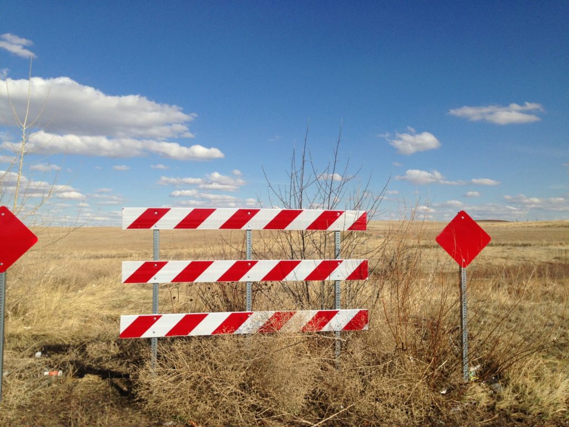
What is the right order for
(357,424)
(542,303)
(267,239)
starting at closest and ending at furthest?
(357,424) → (267,239) → (542,303)

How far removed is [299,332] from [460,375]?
178 cm

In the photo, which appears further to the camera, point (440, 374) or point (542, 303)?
point (542, 303)

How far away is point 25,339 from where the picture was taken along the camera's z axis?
6680mm

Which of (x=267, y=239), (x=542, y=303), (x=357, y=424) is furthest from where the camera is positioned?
(x=542, y=303)

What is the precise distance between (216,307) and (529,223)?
2728 inches

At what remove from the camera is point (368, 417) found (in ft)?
13.6

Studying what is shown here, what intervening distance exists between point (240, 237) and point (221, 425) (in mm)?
3025

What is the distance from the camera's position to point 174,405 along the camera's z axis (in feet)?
13.8

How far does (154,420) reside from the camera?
416cm

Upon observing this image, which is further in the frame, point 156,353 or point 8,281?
point 8,281

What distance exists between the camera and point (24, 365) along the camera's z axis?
541cm

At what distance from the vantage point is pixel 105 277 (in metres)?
11.3

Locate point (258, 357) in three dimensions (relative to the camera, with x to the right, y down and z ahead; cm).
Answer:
(-25, 139, 426)

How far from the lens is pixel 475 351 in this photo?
17.0 feet

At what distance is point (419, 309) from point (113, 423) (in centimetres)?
366

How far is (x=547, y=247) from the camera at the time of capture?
80.2 ft

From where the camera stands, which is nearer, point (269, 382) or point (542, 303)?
point (269, 382)

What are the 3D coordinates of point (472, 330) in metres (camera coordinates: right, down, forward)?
(2.58, 1.61, 6.05)

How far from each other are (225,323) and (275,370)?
83 cm

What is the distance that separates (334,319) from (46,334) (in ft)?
15.9

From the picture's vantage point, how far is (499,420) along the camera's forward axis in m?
4.22

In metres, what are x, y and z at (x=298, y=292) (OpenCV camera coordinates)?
(0.19, 1.05, 5.90)
